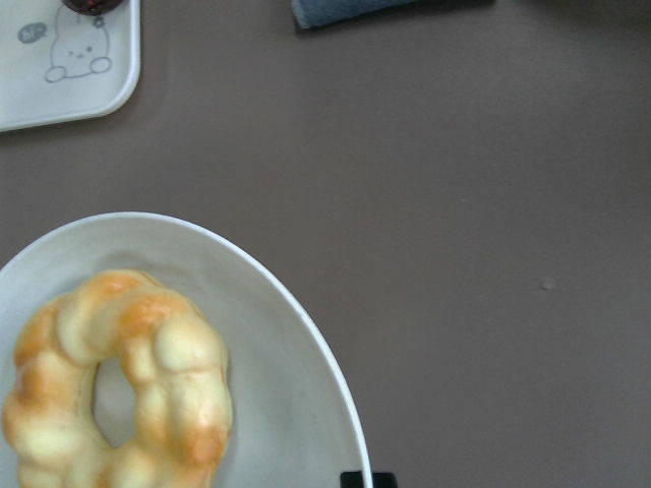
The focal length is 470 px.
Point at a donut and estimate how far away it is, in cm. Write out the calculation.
Pixel: (120, 315)
Edges: (16, 378), (225, 378)
Apparent span = 225 − 16 = 209 px
Physical span ≈ 8.7 cm
Distance = focal length × physical span ÷ apparent span = 470 × 8.7 ÷ 209 = 19.6 cm
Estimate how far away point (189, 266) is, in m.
0.190
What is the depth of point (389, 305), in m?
0.274
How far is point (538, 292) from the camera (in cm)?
25.3
